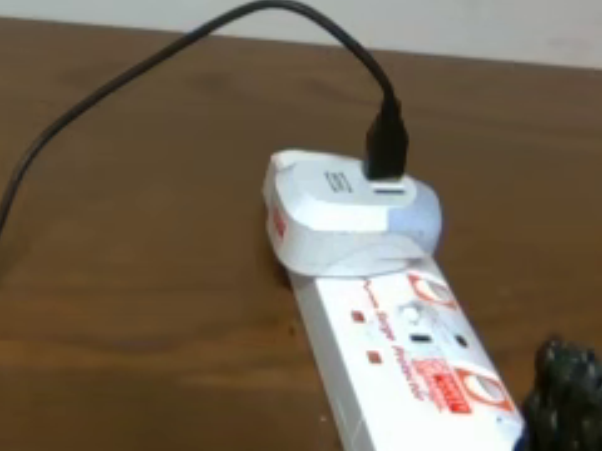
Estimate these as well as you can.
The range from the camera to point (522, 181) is 522 mm.
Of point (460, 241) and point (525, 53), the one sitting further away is point (525, 53).
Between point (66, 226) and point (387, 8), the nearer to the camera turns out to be point (66, 226).
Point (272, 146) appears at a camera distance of 493 mm.
